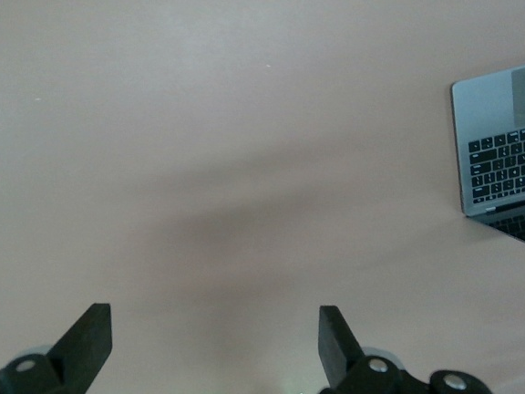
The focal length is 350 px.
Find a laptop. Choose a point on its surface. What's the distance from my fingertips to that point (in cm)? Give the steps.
Where the fingertips would meet: at (216, 312), depth ≈ 16.4 cm
Laptop: at (489, 102), depth ≈ 50.6 cm
Ahead = object depth - fingertip depth = 50.6 - 16.4 = 34.2 cm
Right of the fingertips ≈ 37.3 cm
Down from the fingertips ≈ -17.3 cm
Distance = sqrt(ahead^2 + right^2 + down^2) = sqrt(34.2^2 + 37.3^2 + (-17.3)^2) = 53.5 cm
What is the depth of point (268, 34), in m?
0.484
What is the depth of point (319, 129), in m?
0.517
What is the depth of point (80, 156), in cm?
51.9
